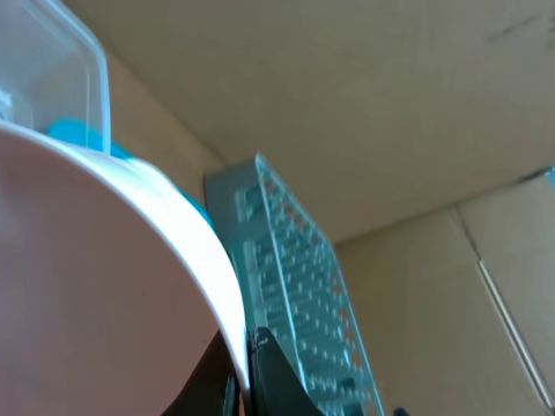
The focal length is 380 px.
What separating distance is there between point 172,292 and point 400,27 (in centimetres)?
63.8

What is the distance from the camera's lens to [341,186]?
3.225 feet

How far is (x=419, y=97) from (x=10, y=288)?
2.582ft

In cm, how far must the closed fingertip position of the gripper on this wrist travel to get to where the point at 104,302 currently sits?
6.6

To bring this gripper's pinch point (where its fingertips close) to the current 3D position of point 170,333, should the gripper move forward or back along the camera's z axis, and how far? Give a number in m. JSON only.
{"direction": "forward", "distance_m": 0.035}

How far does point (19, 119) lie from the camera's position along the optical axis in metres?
0.31

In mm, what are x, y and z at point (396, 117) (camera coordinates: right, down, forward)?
(245, -189, 806)

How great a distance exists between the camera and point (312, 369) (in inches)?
29.21

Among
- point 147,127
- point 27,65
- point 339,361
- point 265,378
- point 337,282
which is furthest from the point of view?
point 337,282

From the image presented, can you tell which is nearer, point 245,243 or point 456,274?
point 245,243

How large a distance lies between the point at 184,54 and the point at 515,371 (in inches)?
43.42

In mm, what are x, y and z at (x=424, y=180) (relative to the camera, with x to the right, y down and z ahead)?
(393, -73, 1046)

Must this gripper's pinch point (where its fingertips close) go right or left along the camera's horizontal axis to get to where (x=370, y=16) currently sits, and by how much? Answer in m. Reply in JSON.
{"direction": "right", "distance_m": 0.152}

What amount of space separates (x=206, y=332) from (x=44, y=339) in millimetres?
65

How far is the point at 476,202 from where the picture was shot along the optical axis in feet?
3.93

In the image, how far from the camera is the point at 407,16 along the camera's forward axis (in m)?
0.61

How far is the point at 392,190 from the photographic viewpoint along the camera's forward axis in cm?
105.1

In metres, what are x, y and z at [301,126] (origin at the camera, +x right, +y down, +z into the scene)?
(0.046, -0.164, 0.764)

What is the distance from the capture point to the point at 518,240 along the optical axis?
3.702ft

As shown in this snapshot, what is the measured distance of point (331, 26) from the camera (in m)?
0.59

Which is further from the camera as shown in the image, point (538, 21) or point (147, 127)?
point (538, 21)

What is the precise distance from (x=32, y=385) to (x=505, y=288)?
1215 millimetres

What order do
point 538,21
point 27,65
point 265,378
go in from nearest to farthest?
point 265,378
point 27,65
point 538,21

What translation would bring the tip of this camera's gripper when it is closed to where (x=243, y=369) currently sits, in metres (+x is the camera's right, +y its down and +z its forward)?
(0.003, -0.004, -0.026)

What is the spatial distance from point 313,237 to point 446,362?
0.54 meters

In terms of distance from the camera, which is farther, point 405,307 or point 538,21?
point 405,307

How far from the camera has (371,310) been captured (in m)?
1.18
